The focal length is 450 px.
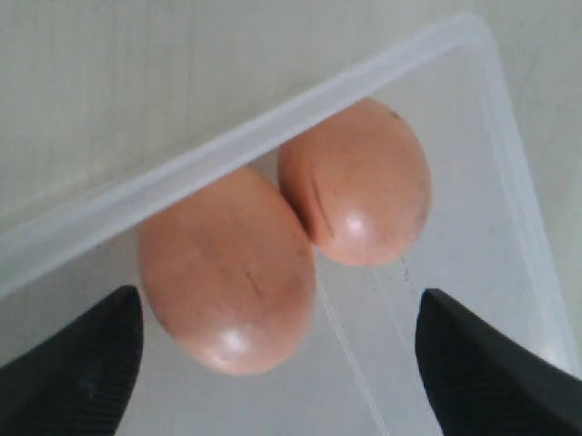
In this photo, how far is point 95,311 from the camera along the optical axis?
0.324 feet

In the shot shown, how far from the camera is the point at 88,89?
0.12m

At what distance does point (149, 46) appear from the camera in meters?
0.13

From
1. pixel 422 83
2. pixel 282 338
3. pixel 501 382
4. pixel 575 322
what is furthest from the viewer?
pixel 575 322

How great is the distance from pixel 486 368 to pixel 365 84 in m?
0.10

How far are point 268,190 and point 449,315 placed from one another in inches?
2.07

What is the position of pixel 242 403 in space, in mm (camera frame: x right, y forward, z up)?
(-16, 151, -69)

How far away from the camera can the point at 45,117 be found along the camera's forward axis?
11.5 centimetres

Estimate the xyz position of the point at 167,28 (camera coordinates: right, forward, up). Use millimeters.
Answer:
(-34, 128, 48)

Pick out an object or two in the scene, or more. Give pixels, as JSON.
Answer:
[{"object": "clear box", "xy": [274, 127]}]

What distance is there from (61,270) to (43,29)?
2.43 inches

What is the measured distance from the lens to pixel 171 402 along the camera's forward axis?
139 millimetres

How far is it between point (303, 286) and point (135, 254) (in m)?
0.05

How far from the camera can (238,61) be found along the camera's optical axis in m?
0.14

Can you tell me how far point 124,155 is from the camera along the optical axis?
0.12m

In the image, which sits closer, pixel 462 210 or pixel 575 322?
pixel 462 210

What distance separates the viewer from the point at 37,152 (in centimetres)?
11.5

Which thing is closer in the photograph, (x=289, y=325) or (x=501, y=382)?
(x=501, y=382)
